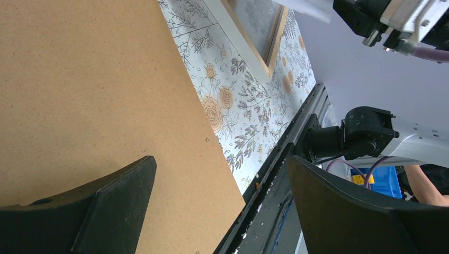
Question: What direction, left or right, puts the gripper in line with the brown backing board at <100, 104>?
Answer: Left

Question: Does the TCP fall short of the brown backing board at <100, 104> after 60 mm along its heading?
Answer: Nope

